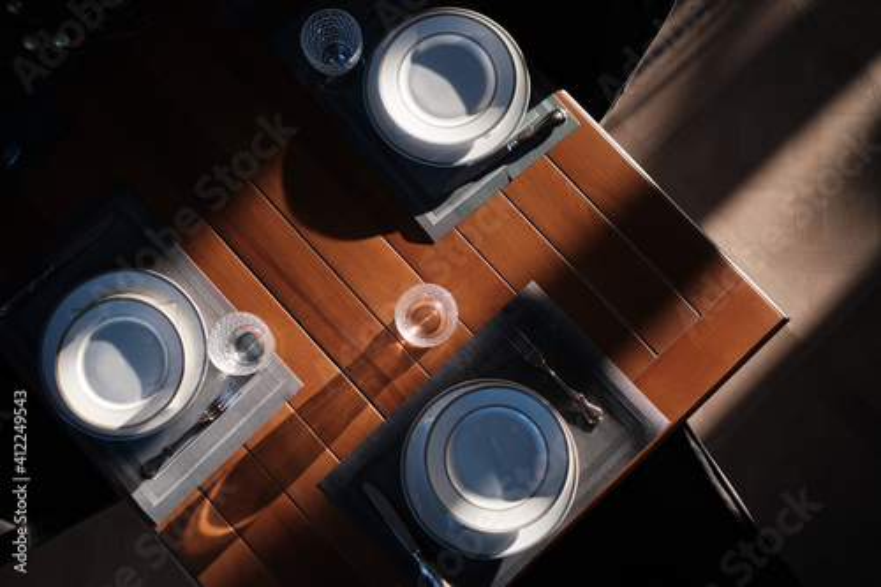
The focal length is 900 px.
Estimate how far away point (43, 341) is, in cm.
127.7
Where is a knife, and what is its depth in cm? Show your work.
Position in the image: (504, 150)
Endpoints: (441, 193), (564, 110)
Apparent span = √((564 − 441)² + (193 − 110)²) = 148 px
Actual span ≈ 22.7 cm
Depth = focal length × actual span / apparent span = 900 × 22.7 / 148 = 138.0 cm
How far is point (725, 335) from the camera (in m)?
1.39
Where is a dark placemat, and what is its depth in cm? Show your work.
Position in the image: (504, 365)
Endpoints: (360, 524), (610, 362)
Apparent span = √((610 − 360)² + (524 − 362)²) = 298 px
Actual span ≈ 44.7 cm
Depth = focal length × actual span / apparent span = 900 × 44.7 / 298 = 135.0 cm
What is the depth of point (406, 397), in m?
1.37
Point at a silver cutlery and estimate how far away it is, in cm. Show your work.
Position in the image: (192, 430)
Endpoints: (143, 476), (240, 386)
Apparent span = √((240 − 143)² + (476 − 386)²) = 132 px
Actual span ≈ 19.4 cm
Depth = focal length × actual span / apparent span = 900 × 19.4 / 132 = 132.3 cm
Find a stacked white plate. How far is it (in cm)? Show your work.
Position in the image: (490, 468)
Endpoints: (457, 386), (524, 549)
Apparent span = √((524 − 457)² + (549 − 386)²) = 176 px
Actual span ≈ 25.3 cm
Depth = focal length × actual span / apparent span = 900 × 25.3 / 176 = 129.4 cm
